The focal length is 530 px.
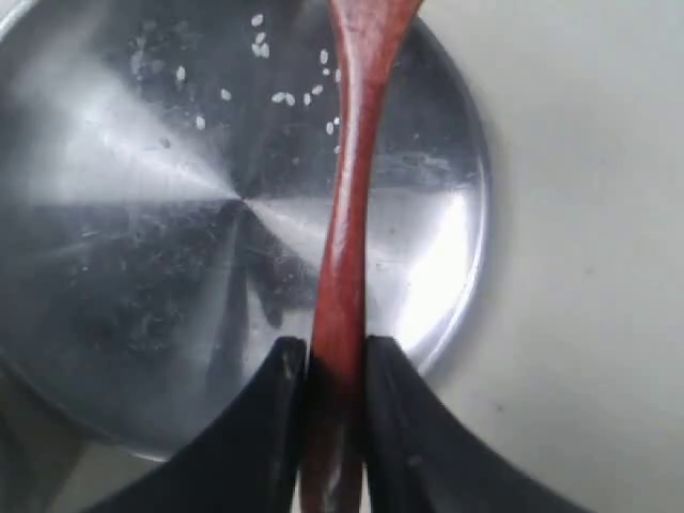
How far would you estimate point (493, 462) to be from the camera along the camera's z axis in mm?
71

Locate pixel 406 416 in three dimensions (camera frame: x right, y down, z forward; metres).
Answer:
(0.010, 0.029, 0.083)

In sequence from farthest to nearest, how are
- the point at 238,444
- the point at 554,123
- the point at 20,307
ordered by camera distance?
the point at 554,123 → the point at 20,307 → the point at 238,444

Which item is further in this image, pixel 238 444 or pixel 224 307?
pixel 224 307

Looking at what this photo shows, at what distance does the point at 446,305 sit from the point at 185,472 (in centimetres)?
16.1

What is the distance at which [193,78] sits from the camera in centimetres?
20.5

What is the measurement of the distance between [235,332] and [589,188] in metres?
0.17

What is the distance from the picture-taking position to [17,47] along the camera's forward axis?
0.18 meters

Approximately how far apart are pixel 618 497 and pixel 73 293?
0.25m

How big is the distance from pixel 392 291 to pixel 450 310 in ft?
0.08

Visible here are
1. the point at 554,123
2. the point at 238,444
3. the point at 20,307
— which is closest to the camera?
the point at 238,444

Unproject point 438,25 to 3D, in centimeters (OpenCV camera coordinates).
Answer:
(4.2, -9.0, 22.7)

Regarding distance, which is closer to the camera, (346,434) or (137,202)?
(346,434)

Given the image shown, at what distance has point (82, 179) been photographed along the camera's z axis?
7.72 inches

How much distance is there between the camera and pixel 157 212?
0.20 m

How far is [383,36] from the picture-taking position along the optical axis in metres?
0.11

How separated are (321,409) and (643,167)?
210 mm

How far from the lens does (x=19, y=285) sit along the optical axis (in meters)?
0.19

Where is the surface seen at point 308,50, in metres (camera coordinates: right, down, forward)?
(-0.013, -0.074, 0.212)

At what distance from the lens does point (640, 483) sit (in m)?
0.24

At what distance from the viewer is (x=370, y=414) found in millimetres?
103

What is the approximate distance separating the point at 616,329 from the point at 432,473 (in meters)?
0.21

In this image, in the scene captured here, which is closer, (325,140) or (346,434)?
(346,434)
